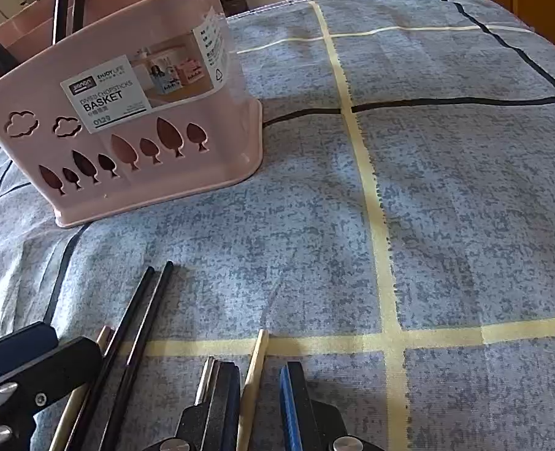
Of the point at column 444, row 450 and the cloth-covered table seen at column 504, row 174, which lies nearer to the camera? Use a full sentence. Comparing the point at column 444, row 450 with the cloth-covered table seen at column 504, row 174, the nearer to the camera is the point at column 444, row 450.
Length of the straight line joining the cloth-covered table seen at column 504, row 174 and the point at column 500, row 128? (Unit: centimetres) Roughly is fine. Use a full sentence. The 3D distance between the cloth-covered table seen at column 504, row 174 and the point at column 500, row 128 comes to 4 centimetres.
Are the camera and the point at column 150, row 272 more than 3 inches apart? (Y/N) Y
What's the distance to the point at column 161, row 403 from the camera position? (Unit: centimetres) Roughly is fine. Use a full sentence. The point at column 161, row 403 sits 13 centimetres from the camera.
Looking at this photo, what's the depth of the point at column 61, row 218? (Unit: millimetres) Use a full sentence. Relative to the camera, the point at column 61, row 218 sits at a depth of 224 millimetres.
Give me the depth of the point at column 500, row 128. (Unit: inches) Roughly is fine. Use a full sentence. From the viewpoint of this photo, the point at column 500, row 128 is 7 inches away.
